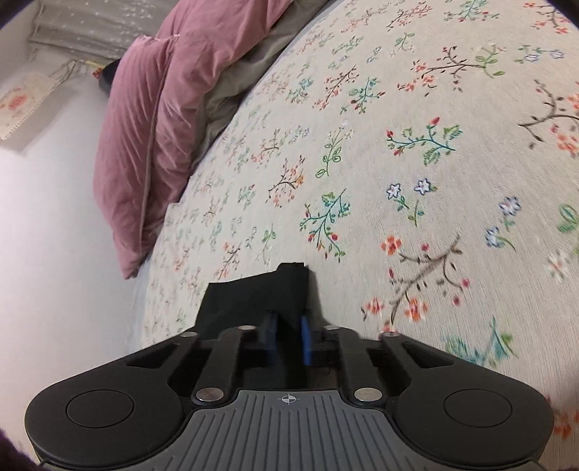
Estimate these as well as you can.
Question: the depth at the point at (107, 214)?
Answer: The camera is separated from the point at (107, 214) by 695mm.

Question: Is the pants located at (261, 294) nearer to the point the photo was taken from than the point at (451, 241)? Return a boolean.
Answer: False

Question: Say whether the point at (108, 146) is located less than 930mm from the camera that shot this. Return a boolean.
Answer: True

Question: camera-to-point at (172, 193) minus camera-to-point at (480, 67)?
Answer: Seen from the camera, the point at (172, 193) lies further off than the point at (480, 67) by about 571mm.

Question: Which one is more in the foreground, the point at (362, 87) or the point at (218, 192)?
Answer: Between the point at (362, 87) and the point at (218, 192), the one closer to the camera is the point at (362, 87).

